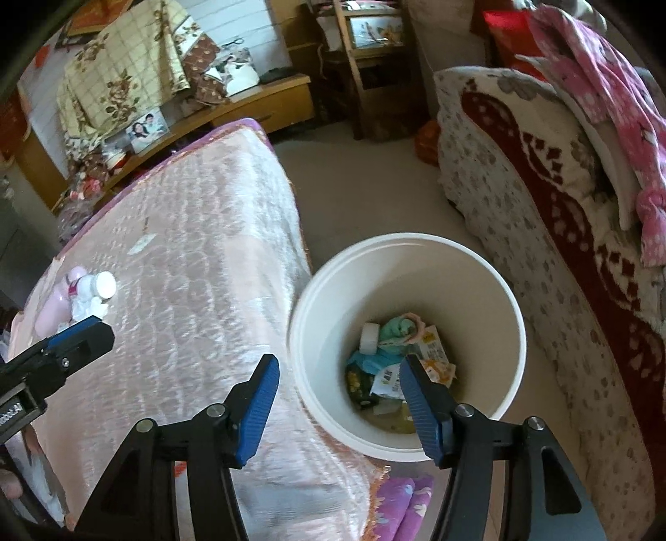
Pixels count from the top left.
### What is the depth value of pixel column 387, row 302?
Somewhere near 421 millimeters.

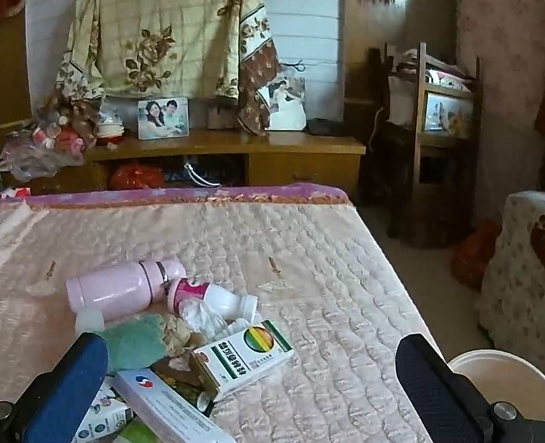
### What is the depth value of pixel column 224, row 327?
Somewhere near 395 millimeters.

